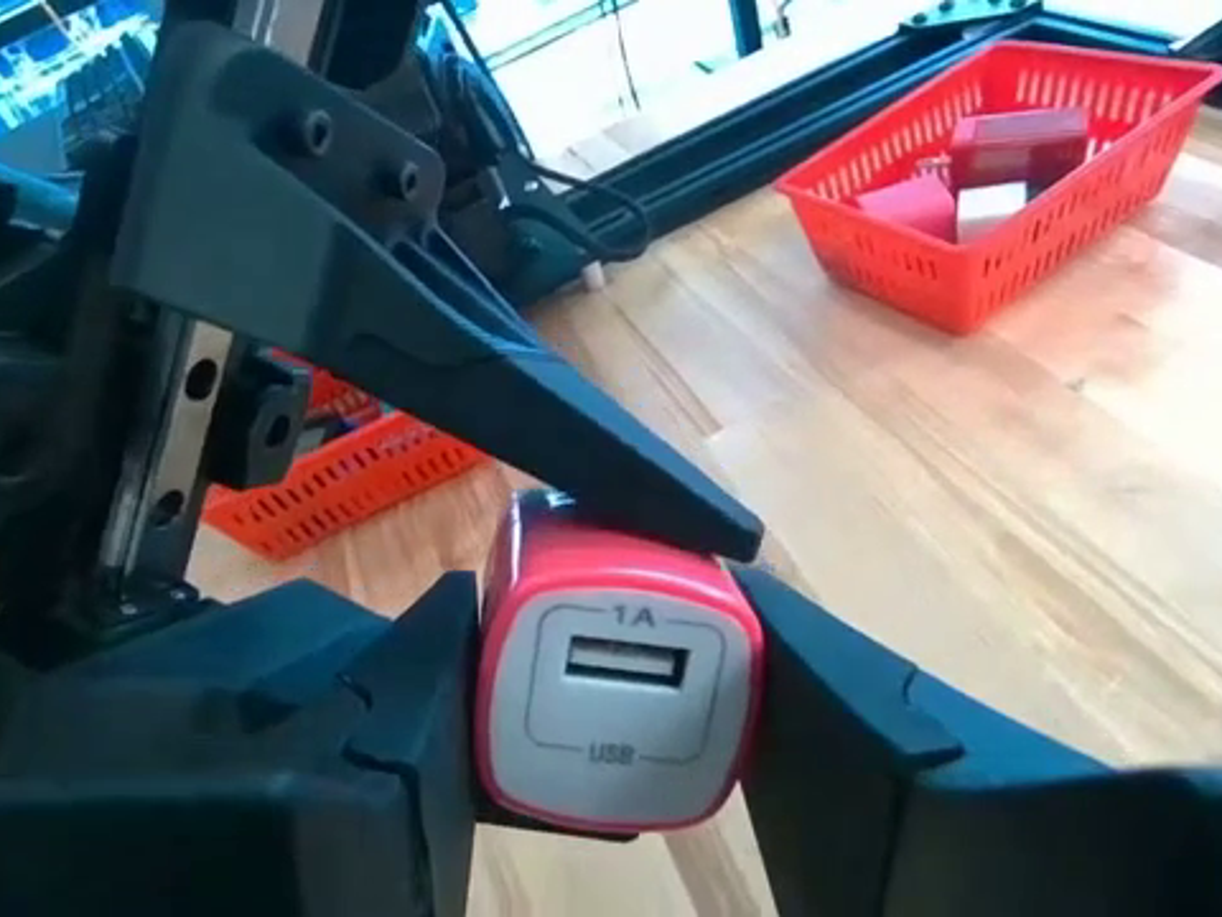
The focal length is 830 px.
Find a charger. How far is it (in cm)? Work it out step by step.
Location: (622, 671)
Endpoints: (602, 829), (634, 538)
Size in the image = sqrt((634 - 602)^2 + (829 - 538)^2) = 293 px
True size: about 3.1 cm
Depth = focal length * true size / size in the image = 830 * 3.1 / 293 = 8.8 cm
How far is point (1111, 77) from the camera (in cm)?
38.1
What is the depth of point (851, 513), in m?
0.324
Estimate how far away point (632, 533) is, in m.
0.096
